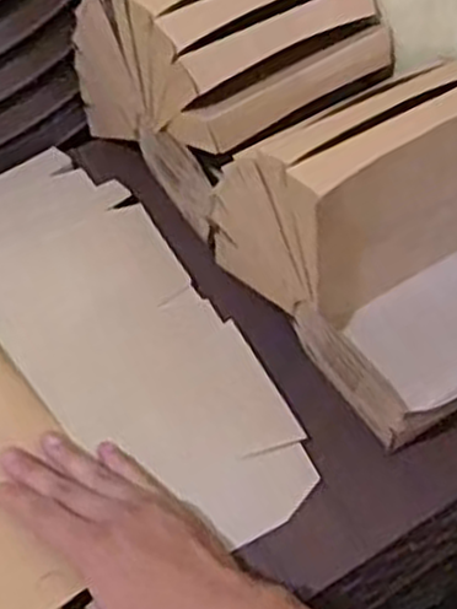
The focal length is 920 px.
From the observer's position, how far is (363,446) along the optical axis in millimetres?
639

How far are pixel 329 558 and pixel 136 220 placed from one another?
310 millimetres

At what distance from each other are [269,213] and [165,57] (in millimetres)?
147

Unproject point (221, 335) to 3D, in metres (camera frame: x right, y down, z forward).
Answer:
(-0.005, 0.021, 0.695)

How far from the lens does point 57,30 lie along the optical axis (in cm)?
78.4

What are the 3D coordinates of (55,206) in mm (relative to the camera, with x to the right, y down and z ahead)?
(-146, -84, 781)

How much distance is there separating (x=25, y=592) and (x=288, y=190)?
10.90 inches

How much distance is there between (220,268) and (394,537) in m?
0.24

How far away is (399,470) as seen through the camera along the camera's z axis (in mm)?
633

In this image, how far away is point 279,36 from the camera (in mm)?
653

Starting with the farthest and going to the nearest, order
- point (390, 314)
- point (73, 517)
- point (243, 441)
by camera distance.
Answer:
point (390, 314) → point (243, 441) → point (73, 517)

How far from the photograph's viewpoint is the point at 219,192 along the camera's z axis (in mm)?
683

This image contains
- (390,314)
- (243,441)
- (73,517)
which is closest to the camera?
(73,517)

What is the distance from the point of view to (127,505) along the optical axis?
583mm

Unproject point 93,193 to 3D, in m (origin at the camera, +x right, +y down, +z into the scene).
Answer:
(-0.115, -0.096, 0.787)

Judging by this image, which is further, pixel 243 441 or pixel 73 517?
pixel 243 441

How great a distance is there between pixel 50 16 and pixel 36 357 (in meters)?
0.29

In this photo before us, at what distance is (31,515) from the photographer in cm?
58.7

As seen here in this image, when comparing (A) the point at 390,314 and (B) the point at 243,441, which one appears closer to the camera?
(B) the point at 243,441

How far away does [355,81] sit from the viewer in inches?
28.41

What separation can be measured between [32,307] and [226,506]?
8.69 inches

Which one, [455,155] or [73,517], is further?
[455,155]

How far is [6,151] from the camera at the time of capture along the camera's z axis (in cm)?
84.8
